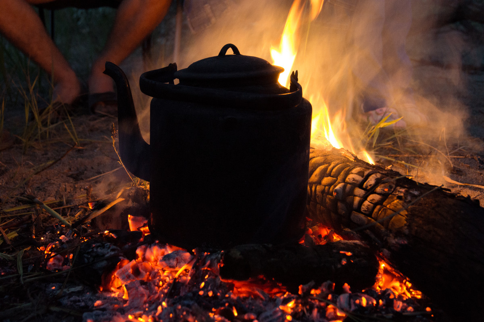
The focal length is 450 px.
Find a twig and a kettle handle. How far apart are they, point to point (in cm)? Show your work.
Twig: pixel (120, 160), depth ≈ 77.6 cm
Kettle handle: pixel (215, 96), depth ≈ 54.1 cm
Offset in the image plane ≈ 19.1 cm
Depth offset = 77.6 − 54.1 = 23.5 cm
Distance = √(offset in the image plane² + depth offset²) = √(19.1² + 23.5²) = 30.3 cm
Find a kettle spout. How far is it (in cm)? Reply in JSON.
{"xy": [129, 127], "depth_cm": 64.8}
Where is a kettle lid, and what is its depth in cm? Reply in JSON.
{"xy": [229, 70], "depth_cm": 57.6}
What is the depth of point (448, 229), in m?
0.553
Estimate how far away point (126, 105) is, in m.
0.637
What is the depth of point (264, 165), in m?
0.577
